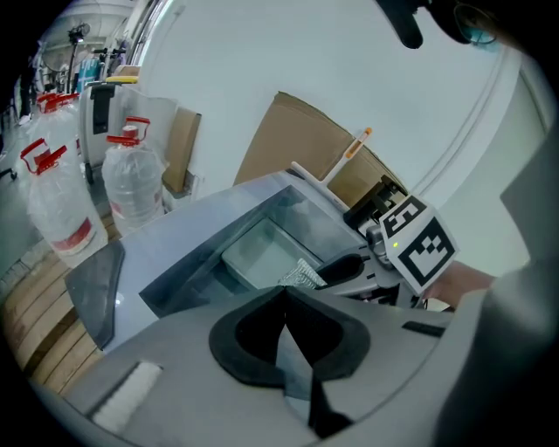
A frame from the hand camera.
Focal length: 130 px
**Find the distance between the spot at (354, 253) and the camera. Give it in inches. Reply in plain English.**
The range from the camera to the spot at (354, 253) is 7.4 in.

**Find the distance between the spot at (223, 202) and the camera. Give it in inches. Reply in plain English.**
The range from the camera to the spot at (223, 202) is 6.4 in.

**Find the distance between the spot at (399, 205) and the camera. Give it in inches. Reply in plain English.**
The range from the camera to the spot at (399, 205) is 5.3 in.

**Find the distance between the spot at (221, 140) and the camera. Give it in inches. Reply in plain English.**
The range from the camera to the spot at (221, 140) is 20.3 in.

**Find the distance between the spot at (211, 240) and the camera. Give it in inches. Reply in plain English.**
The range from the camera to the spot at (211, 240) is 5.1 in.

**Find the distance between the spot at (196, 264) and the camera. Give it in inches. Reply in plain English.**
The range from the camera to the spot at (196, 264) is 5.3 in.

